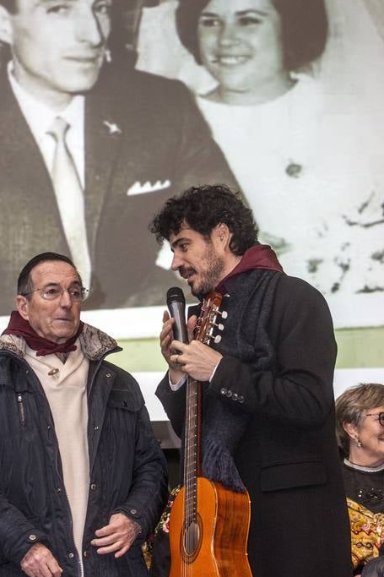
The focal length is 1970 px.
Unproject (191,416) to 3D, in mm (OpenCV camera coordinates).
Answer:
(-3, 407, 6280)

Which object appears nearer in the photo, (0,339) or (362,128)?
(0,339)

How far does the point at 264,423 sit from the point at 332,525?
0.39m

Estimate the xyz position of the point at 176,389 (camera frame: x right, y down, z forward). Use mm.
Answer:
(-50, 331, 6427)

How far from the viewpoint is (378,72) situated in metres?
9.64

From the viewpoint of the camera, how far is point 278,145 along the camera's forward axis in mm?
9536

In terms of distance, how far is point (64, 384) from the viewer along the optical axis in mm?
6278

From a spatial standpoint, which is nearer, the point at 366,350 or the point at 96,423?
the point at 96,423

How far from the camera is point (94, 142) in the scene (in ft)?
31.6

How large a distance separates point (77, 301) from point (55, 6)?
11.9 feet

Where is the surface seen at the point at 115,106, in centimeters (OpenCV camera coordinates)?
(-38, -90, 972)

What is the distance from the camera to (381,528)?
299 inches

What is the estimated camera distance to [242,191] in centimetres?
950

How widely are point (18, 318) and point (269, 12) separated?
3.73 metres

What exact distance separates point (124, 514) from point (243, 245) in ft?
3.59

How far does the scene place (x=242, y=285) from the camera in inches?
247

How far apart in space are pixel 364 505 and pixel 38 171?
2.49 meters

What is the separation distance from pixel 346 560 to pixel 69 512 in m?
0.84

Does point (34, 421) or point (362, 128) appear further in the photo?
point (362, 128)

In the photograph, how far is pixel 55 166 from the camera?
961 centimetres

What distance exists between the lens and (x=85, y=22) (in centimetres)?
981
